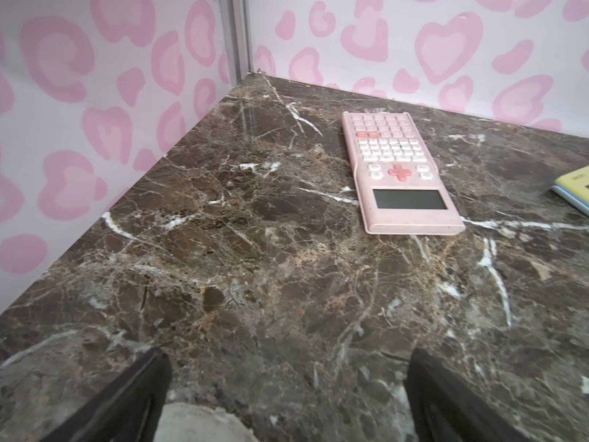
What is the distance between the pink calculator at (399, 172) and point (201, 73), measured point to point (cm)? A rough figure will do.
31
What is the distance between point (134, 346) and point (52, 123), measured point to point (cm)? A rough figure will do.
20
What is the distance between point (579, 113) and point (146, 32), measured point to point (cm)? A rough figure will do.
54
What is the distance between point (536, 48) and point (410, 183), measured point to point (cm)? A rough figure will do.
26
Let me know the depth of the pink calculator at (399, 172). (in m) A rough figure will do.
0.24
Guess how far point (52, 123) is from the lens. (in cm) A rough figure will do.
21
